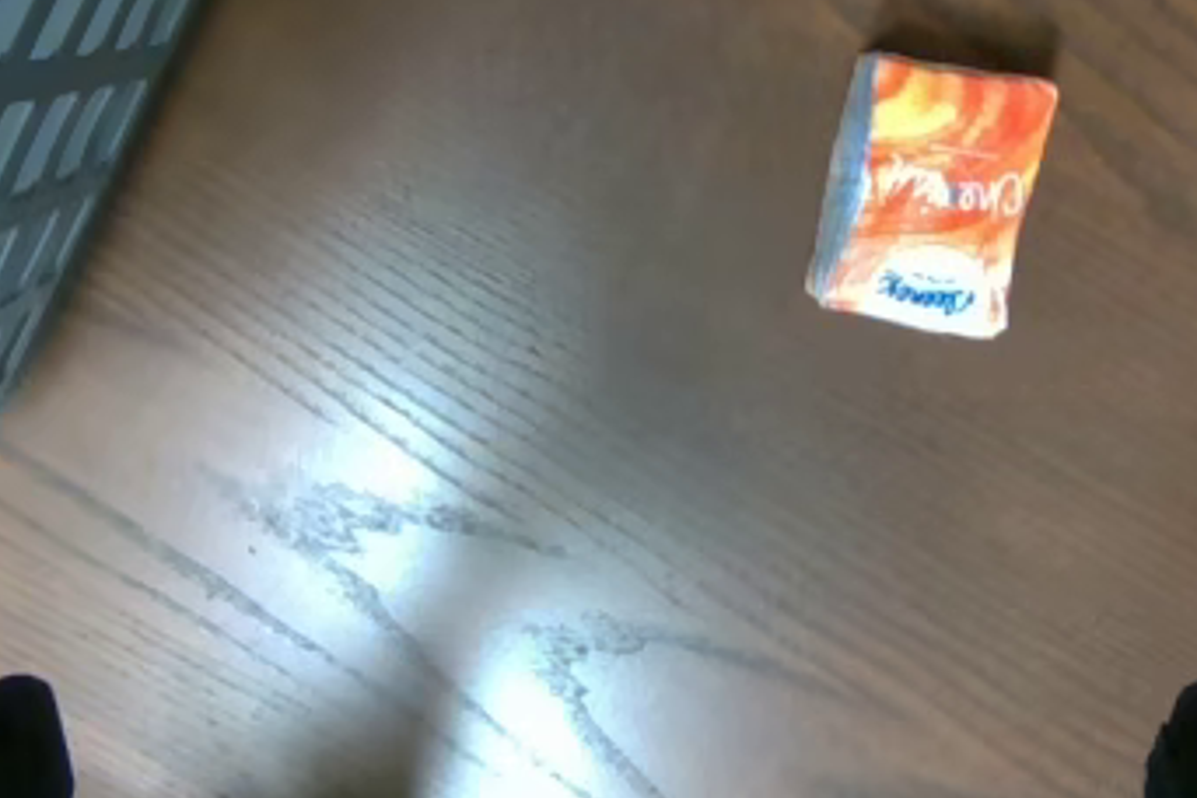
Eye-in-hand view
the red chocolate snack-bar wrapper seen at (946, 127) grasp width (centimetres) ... 5.5
